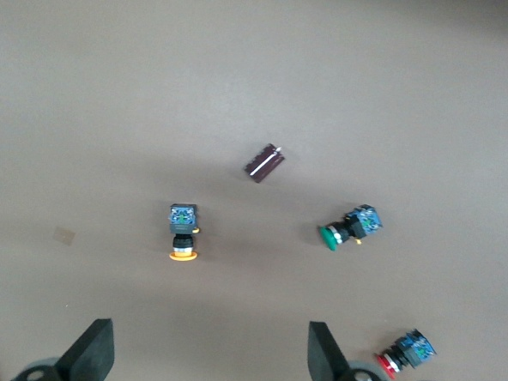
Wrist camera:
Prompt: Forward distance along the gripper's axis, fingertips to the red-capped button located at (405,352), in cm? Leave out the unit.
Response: 30.5

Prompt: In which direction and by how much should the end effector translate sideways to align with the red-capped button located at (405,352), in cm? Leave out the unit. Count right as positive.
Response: +26.7

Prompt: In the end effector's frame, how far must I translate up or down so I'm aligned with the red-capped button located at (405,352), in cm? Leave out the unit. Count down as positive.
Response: +19.4

